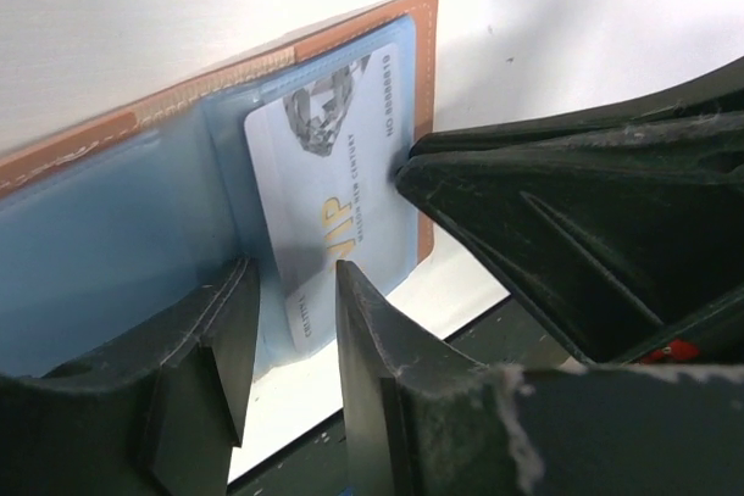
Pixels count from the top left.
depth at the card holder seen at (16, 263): 10.8cm.
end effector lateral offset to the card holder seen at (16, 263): 5.5cm to the left.
